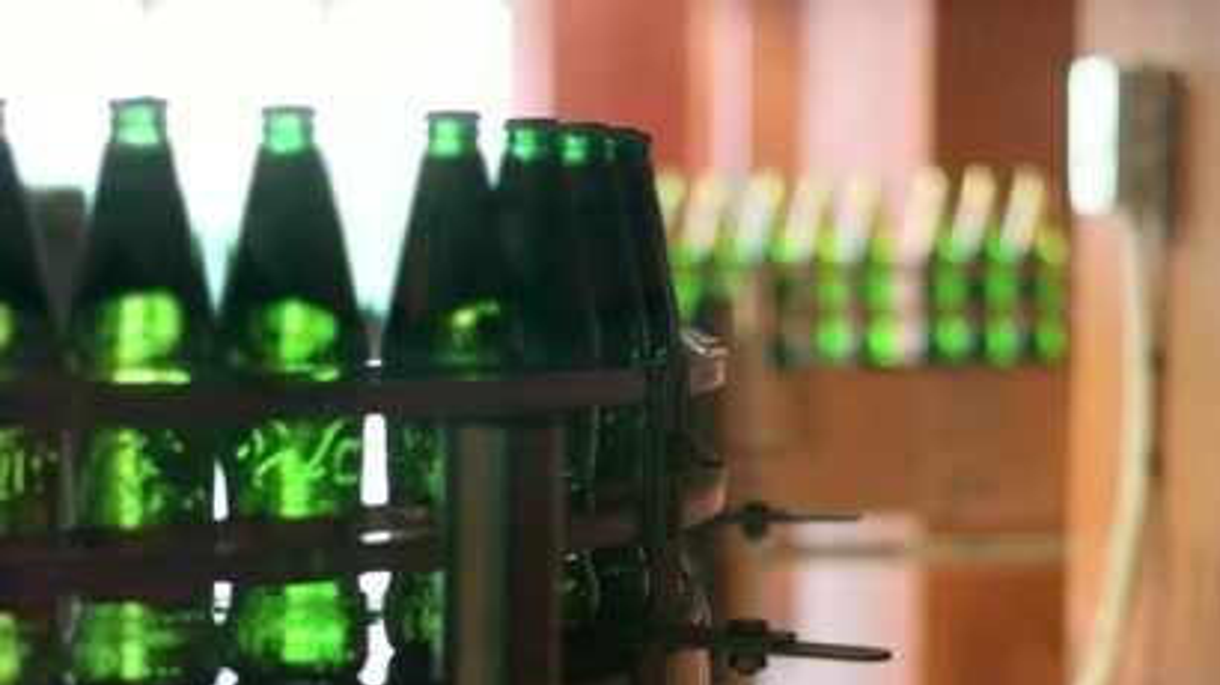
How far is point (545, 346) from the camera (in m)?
1.65
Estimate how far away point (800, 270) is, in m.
5.36
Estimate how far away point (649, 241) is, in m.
1.75
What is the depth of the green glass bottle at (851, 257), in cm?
544.4
